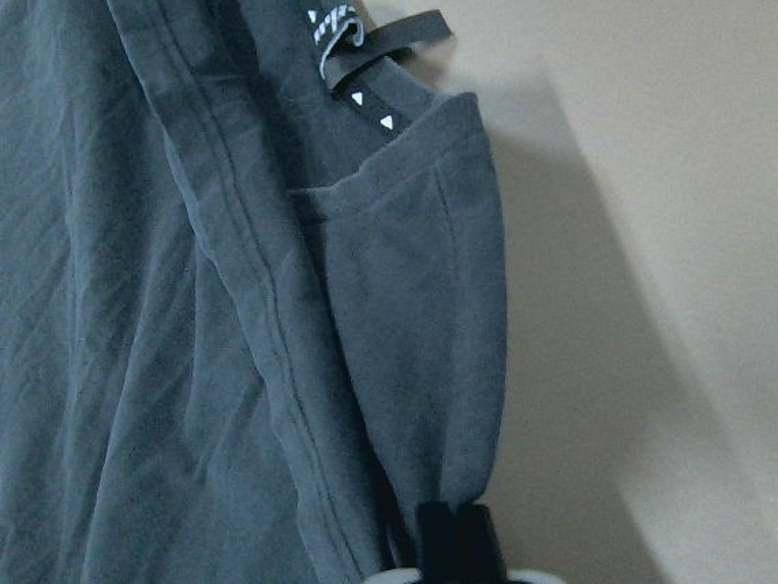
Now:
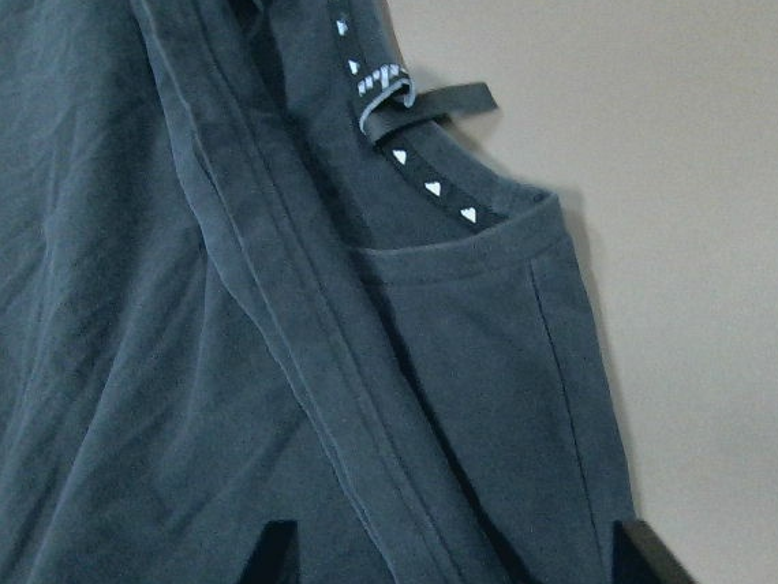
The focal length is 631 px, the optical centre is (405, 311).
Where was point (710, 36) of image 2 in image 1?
out of view
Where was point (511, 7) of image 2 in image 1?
out of view
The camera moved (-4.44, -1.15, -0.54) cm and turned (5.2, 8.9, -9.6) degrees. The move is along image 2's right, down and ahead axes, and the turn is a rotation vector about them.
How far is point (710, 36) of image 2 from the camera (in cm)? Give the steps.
Match in image 1: out of view, so can't triangulate
Depth ≈ 26.7 cm
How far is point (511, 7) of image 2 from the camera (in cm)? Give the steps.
Match in image 1: out of view, so can't triangulate
Depth ≈ 30.2 cm
